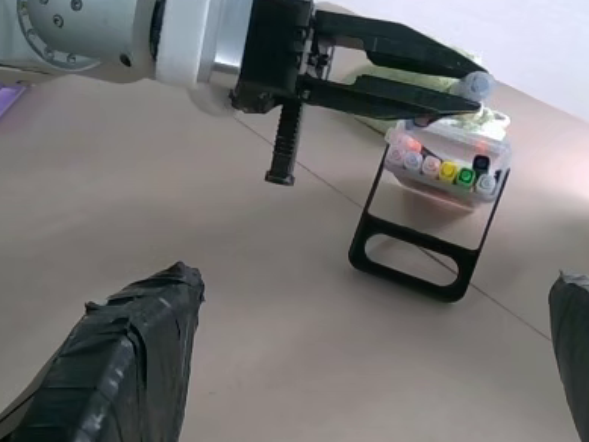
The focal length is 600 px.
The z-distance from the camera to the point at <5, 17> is 26.3 cm.
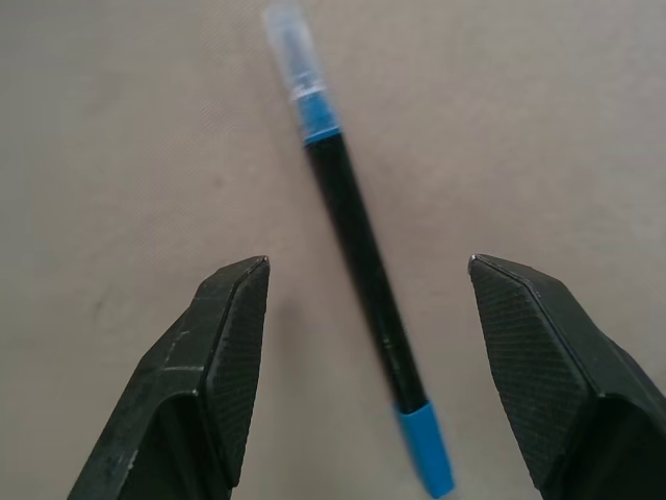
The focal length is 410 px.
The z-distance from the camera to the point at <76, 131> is 10.4 cm.
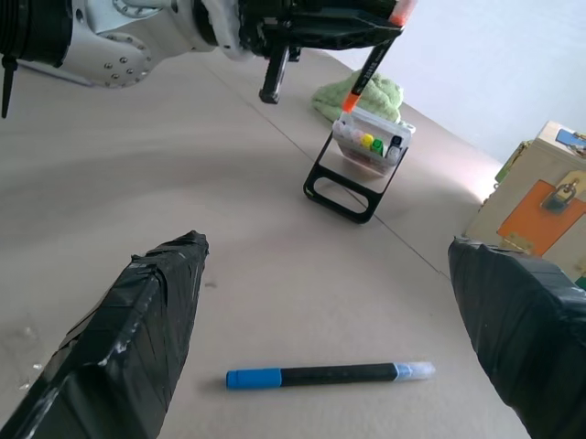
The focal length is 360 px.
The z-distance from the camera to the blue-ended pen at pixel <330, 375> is 23.3 cm.
